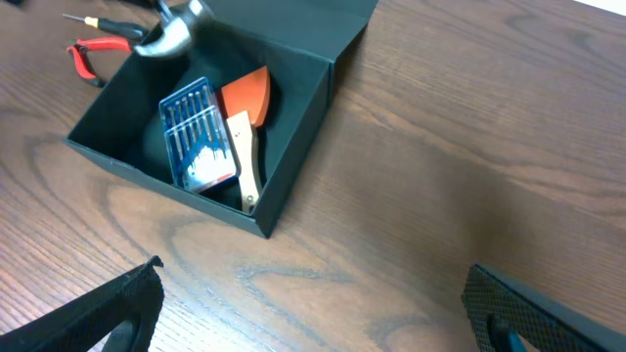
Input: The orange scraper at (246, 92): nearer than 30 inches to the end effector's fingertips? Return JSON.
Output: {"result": true}
